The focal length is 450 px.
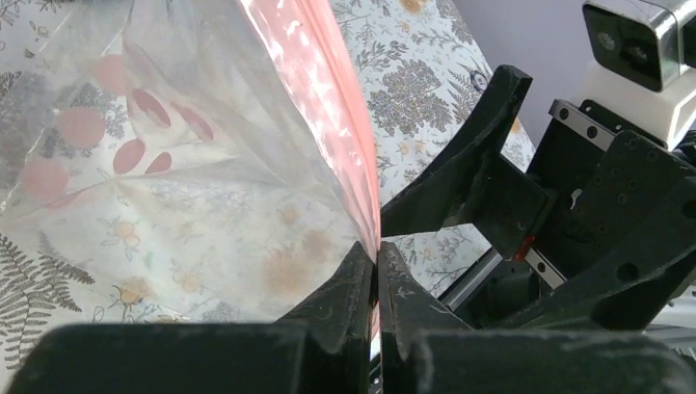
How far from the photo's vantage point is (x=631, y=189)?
0.620 feet

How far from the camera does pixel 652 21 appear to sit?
0.536 ft

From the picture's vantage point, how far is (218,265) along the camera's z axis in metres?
0.361

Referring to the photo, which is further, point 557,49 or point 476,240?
point 557,49

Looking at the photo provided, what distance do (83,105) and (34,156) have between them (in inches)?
2.01

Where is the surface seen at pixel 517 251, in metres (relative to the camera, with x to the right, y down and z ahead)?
(0.097, 0.031, 0.247)

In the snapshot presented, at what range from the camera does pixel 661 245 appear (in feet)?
0.531

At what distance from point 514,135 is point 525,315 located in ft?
1.787

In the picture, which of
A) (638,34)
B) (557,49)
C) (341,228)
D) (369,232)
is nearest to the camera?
(369,232)

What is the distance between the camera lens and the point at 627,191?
190 mm

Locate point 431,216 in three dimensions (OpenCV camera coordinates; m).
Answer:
(0.050, 0.012, 0.261)

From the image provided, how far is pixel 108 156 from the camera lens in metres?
0.343

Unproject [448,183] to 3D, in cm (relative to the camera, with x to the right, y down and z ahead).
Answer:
(5.7, -0.8, 25.1)

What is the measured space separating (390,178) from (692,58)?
339mm

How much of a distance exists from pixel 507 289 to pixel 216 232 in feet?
1.032

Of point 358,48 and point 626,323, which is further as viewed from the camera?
point 358,48

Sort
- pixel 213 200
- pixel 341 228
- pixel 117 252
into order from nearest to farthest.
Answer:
pixel 117 252 < pixel 213 200 < pixel 341 228

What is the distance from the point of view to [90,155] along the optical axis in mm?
337

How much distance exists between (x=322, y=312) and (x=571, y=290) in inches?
5.18

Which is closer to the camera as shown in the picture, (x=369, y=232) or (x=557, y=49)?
(x=369, y=232)

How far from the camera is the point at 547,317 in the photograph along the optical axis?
0.578ft

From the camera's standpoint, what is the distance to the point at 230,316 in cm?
35.2

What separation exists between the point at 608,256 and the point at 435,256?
1.061 feet
